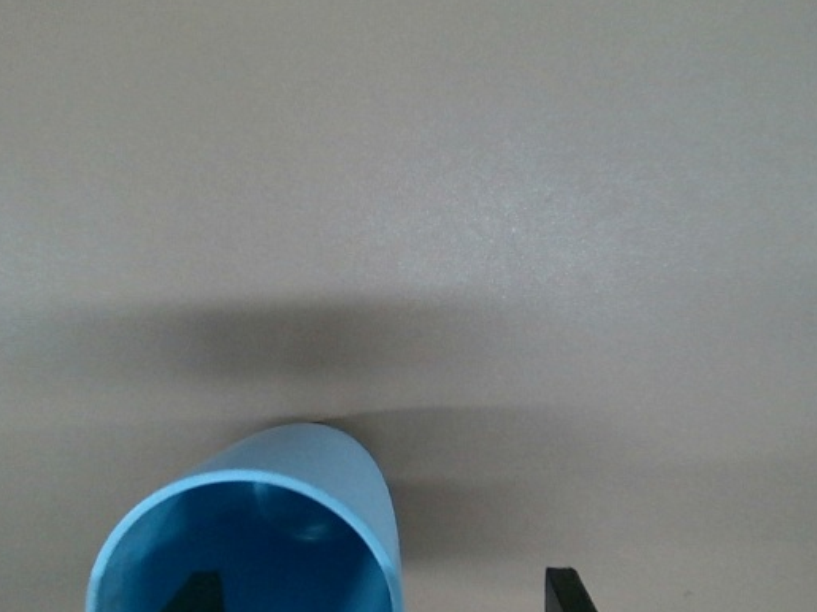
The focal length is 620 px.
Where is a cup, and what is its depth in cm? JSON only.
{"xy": [284, 512], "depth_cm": 25.0}
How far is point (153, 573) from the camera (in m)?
0.174
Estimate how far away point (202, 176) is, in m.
0.234
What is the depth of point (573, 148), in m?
0.234
